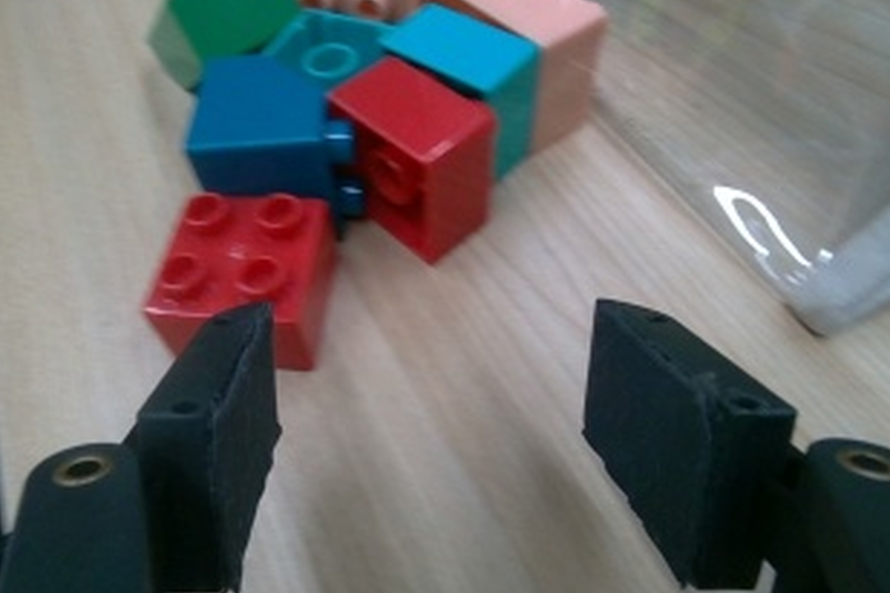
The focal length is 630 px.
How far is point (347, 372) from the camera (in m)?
0.13
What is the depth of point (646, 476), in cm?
7.7
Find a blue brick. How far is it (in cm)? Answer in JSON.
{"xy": [468, 50], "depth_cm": 13.8}
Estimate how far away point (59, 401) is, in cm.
13.4
